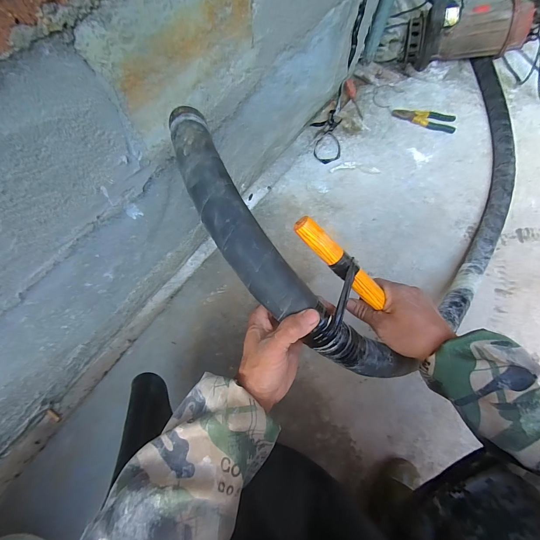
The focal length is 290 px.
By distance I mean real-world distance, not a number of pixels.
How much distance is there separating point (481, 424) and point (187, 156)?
39.7 centimetres

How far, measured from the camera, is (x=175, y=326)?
2.302 feet

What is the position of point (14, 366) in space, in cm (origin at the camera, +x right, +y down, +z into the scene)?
(-42.3, 16.0, 48.3)

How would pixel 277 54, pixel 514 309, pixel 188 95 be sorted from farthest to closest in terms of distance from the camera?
pixel 514 309 > pixel 277 54 > pixel 188 95

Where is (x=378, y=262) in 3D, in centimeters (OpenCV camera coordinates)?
(28.8, -1.9, 77.6)

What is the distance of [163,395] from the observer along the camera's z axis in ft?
1.654

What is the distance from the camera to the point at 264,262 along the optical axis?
0.286 meters

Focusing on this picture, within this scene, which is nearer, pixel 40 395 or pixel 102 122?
pixel 102 122

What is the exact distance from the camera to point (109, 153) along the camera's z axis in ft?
1.272

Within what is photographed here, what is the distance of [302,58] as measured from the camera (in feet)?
2.067

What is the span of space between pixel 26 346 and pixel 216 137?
1.583 feet

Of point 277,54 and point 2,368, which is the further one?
point 277,54

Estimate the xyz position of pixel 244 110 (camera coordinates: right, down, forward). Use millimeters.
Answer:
(-49, -313, 571)

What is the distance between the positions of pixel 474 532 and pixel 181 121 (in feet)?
1.774

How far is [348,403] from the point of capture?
0.654 metres

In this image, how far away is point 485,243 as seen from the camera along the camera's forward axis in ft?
2.415

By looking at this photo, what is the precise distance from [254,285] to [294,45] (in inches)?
21.37

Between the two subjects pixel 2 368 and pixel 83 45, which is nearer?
pixel 83 45

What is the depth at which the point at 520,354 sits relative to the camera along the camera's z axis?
11.78 inches

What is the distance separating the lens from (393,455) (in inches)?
24.49

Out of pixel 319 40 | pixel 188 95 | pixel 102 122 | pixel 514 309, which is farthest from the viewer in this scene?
pixel 514 309

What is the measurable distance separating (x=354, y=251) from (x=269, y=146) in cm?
36.7

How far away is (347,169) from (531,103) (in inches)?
26.54
